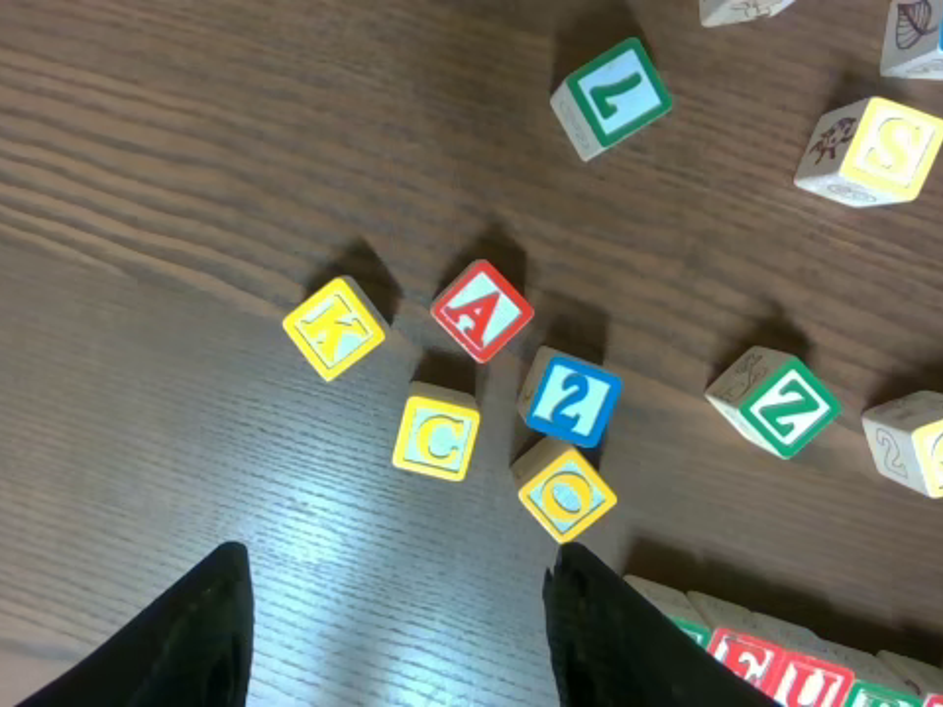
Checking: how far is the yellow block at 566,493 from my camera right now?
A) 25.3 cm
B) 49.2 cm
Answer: A) 25.3 cm
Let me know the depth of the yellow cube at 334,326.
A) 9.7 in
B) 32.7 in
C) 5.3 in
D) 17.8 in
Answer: A) 9.7 in
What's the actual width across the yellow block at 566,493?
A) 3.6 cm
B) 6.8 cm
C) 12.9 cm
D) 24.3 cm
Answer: A) 3.6 cm
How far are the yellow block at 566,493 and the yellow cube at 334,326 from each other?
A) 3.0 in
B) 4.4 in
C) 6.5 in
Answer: B) 4.4 in
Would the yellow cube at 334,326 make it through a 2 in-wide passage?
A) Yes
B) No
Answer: A) Yes
